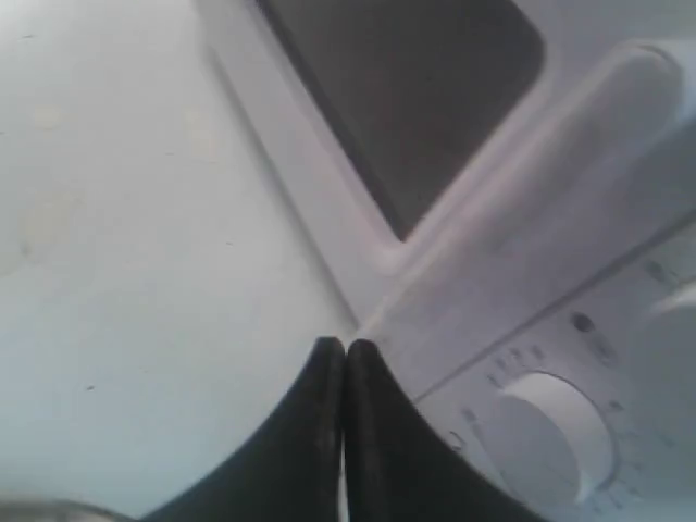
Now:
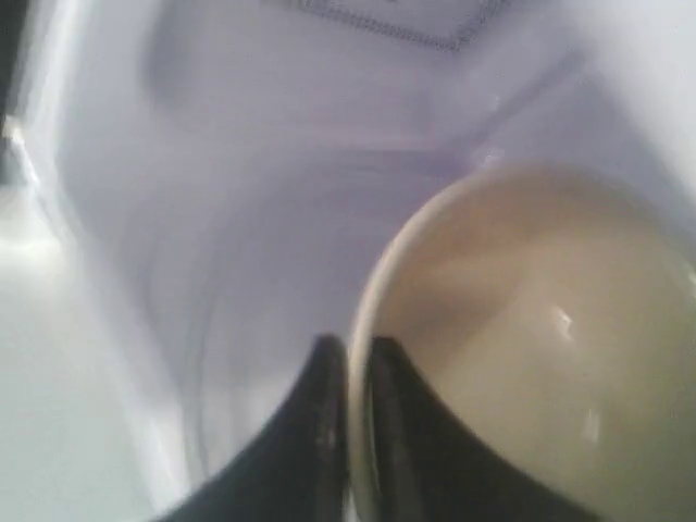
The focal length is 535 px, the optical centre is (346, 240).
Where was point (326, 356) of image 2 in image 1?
on the gripper
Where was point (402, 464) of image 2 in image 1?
on the gripper
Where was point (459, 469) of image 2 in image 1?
on the gripper
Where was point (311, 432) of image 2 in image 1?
on the gripper
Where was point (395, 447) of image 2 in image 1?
on the gripper
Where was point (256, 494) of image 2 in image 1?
on the gripper
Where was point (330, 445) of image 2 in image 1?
on the gripper
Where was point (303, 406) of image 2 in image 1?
on the gripper
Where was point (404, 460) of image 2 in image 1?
on the gripper
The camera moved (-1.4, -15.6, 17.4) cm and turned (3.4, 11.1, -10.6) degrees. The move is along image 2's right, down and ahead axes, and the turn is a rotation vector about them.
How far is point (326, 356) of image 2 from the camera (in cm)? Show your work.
In image 1: it moves with the camera, so can't triangulate
Depth ~ 10.5 cm
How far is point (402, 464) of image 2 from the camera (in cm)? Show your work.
In image 1: it moves with the camera, so can't triangulate
Depth ~ 7.1 cm
